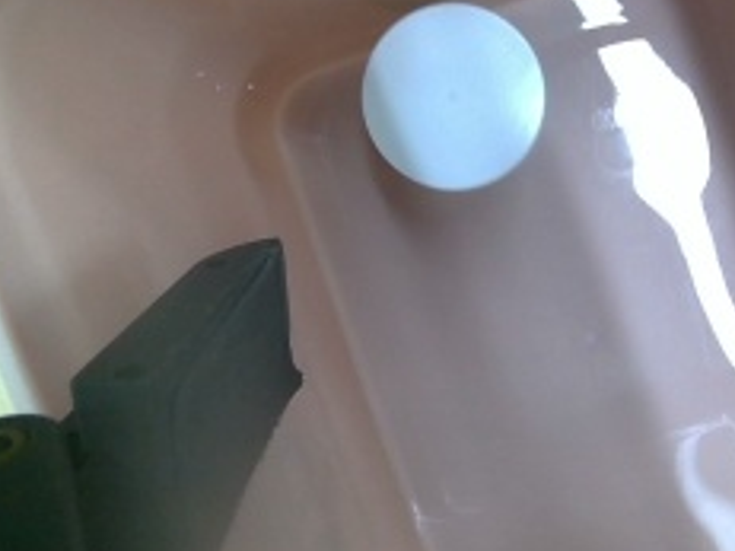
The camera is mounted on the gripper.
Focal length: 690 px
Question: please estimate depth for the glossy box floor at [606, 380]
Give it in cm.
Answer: Around 20.8cm.

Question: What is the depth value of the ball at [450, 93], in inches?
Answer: Around 5.8in.

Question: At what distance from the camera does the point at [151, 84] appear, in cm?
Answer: Around 14.6cm.

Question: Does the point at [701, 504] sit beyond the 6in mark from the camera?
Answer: Yes.

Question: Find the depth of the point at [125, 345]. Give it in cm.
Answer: Around 7.7cm.

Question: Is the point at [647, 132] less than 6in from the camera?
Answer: No.

